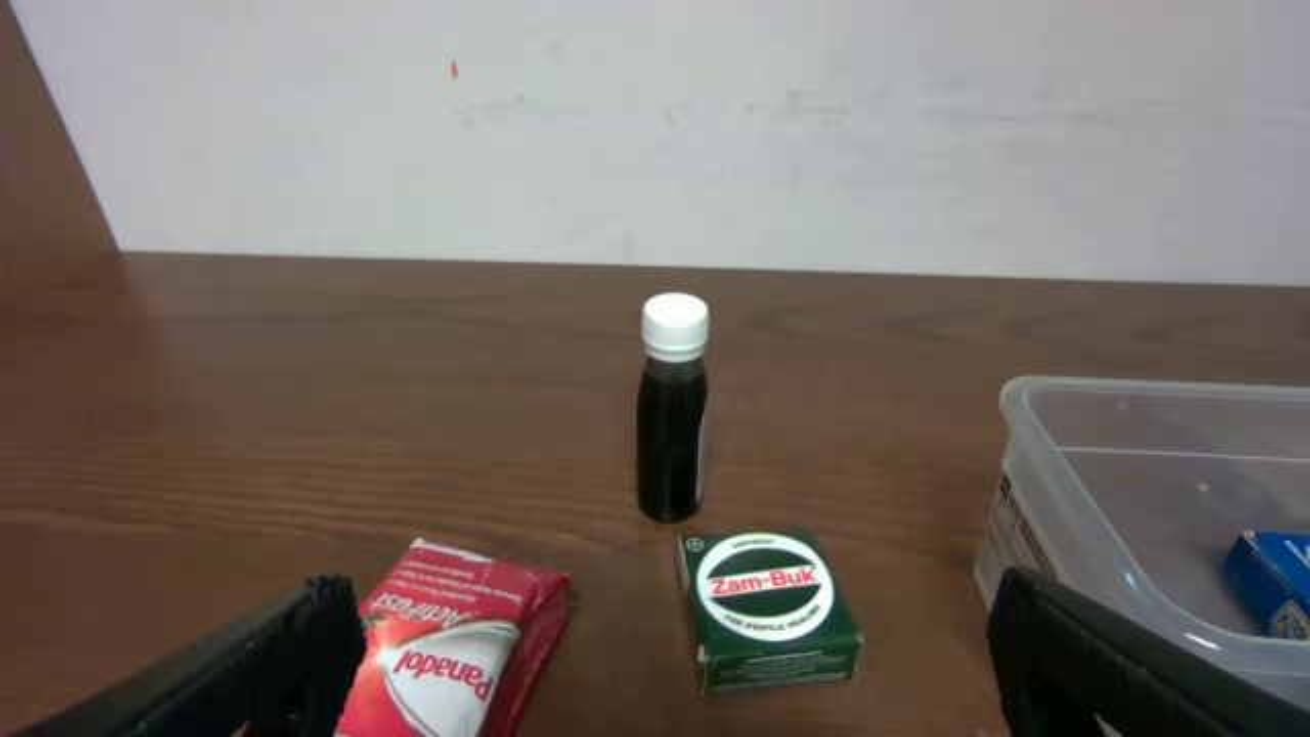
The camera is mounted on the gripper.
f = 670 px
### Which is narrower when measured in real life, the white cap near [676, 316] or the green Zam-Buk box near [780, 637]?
white cap

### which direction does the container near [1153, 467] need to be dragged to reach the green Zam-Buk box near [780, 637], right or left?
left

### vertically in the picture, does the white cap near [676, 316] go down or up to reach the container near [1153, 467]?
down

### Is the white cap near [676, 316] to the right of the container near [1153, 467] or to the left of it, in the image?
left

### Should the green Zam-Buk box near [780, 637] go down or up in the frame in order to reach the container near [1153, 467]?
up

